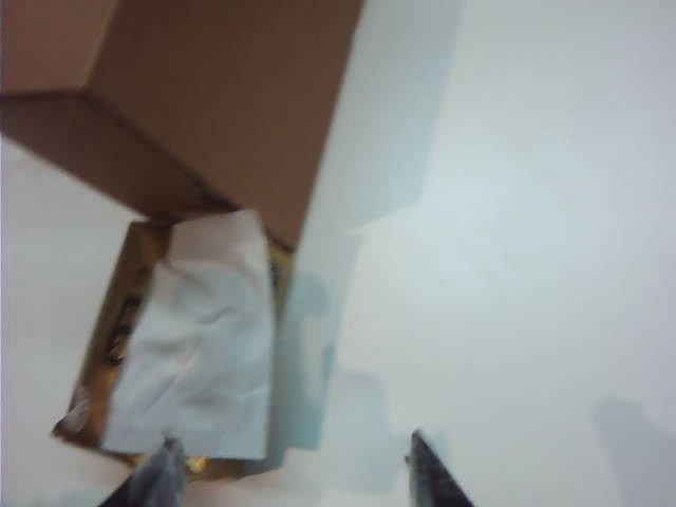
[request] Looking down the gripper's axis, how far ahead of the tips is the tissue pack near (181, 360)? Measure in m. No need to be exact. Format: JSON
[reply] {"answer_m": 0.13}
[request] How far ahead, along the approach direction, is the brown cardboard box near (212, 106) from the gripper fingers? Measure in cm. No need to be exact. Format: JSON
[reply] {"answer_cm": 17}
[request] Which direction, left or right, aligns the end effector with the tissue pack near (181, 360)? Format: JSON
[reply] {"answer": "left"}
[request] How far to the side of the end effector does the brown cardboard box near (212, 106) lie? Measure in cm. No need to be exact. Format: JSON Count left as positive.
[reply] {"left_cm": 6}
